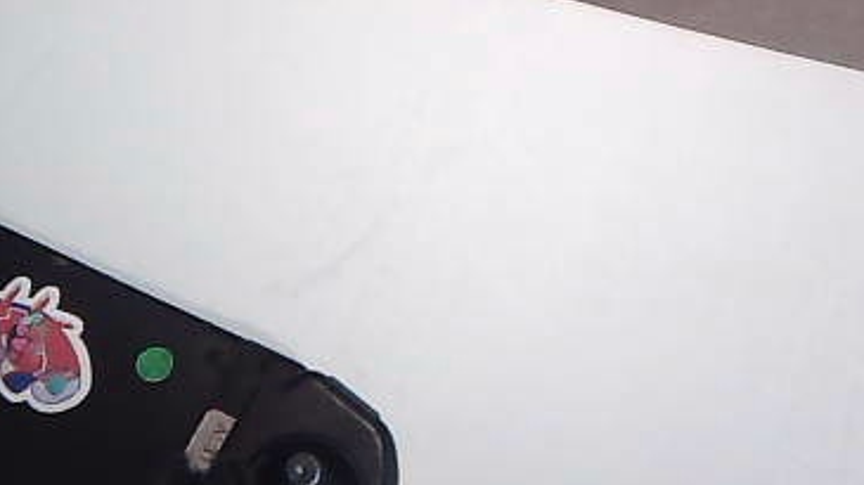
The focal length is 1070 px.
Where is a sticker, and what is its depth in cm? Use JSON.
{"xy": [5, 339], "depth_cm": 29.2}
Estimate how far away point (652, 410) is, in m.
0.306
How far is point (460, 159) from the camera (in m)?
0.352
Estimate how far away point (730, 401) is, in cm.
30.6
